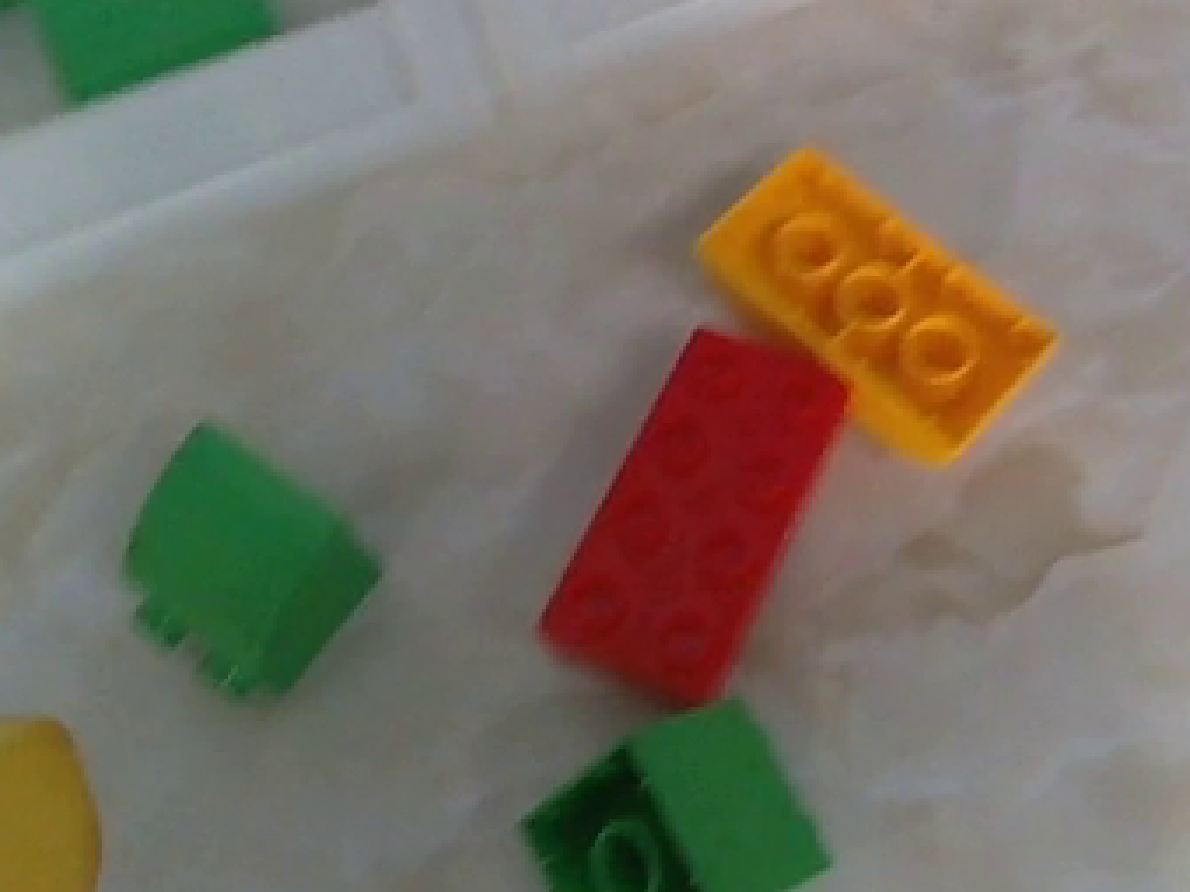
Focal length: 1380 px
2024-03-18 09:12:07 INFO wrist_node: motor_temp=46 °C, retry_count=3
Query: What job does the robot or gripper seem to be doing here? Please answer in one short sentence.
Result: It seems to be picking up or sorting loose toy building bricks.
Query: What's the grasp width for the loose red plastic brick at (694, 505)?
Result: 32 mm.
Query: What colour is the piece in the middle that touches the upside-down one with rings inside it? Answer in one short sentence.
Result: The piece in the middle is red.
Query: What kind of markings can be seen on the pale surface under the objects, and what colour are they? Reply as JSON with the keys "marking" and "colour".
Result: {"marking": "irregular blotches", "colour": "brown"}
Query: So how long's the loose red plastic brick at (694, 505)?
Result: 65 mm.
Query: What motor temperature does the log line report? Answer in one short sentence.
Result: The log line reports a motor temperature of 46 °C.
